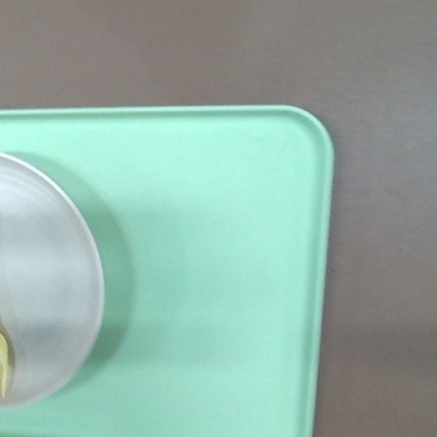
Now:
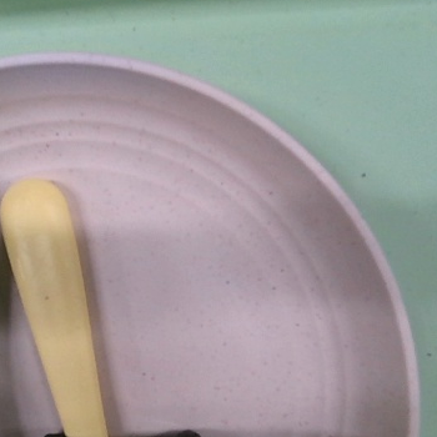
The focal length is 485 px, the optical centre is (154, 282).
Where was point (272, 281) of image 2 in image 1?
[66, 237]
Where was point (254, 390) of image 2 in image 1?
[60, 282]
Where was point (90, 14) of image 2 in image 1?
out of view
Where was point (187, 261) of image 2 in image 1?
[33, 227]
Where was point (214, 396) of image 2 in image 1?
[44, 284]
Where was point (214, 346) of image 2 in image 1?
[44, 263]
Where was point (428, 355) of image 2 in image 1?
[131, 270]
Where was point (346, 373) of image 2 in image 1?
[92, 275]
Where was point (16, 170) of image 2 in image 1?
out of view
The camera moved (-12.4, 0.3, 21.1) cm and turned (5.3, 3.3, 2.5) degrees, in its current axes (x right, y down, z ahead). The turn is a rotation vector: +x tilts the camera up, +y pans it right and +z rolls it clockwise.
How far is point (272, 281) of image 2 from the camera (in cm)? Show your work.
Same point in image 1: (66, 237)
Lens distortion: small
Without the rotation = (66, 237) rotated by (-5.3, -3.3, -2.5) degrees = (36, 286)
Parallax in x = 36 - 272 = -236 px
Pixels from centre = 36 - 154 = -118 px
Depth = (focal length * move right - pixels from centre * move ahead) / parallax = (485 * (-12.4) - (-118) * 21.1) / (-236) = (-6014 - (-2489.8)) / (-236) = -3524.2 / (-236) = 14.9 cm
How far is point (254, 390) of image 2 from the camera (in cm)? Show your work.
Same point in image 1: (60, 282)
Lens distortion: small
Without the rotation = (60, 282) rotated by (-5.3, -3.3, -2.5) degrees = (31, 332)
Parallax in x = 31 - 254 = -223 px
Pixels from centre = 31 - 154 = -123 px
Depth = (focal length * move right - pixels from centre * move ahead) / parallax = (485 * (-12.4) - (-123) * 21.1) / (-223) = (-6014 - (-2595.3)) / (-223) = -3418.7 / (-223) = 15.3 cm
